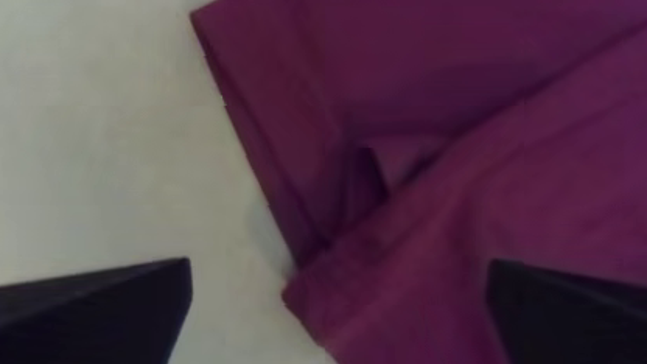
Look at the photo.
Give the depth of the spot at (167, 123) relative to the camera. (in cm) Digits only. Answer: 17.3
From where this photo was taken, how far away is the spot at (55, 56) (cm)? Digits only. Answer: 16.6
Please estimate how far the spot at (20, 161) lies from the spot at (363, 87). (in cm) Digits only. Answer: 12.2
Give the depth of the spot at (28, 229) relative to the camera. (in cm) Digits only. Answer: 16.9
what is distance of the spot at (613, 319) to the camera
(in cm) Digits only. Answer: 6.5
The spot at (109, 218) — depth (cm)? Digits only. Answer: 17.3
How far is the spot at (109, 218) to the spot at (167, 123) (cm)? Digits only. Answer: 3.8
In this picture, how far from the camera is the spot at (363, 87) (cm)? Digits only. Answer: 17.8
